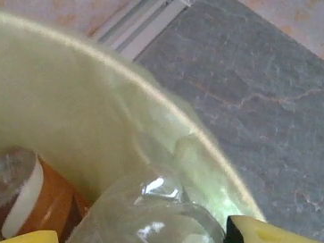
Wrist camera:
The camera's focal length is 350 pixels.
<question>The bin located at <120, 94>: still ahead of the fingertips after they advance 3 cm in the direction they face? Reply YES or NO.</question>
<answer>YES</answer>
